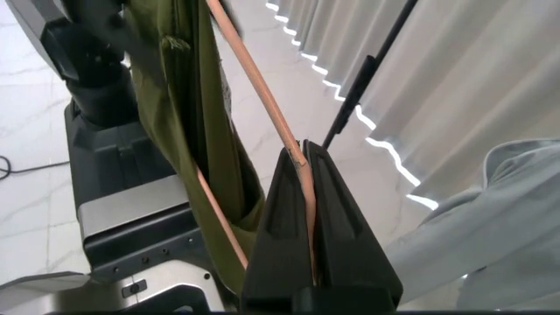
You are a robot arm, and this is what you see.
depth from camera for point (451, 23)
[metres]
Answer: 1.18
Where along the depth axis is point (319, 112), counting from the camera? [metres]
Answer: 1.73
quick check: point (93, 70) or point (267, 57) closer to cam?
Answer: point (93, 70)
Who is nearer to the camera, point (56, 19) or point (380, 36)?
Answer: point (56, 19)
Let me know the depth of point (274, 81). [metres]
Answer: 1.81
Roughly how far is point (274, 81) from point (267, 57) in the actual scene? [metres]
Answer: 0.26
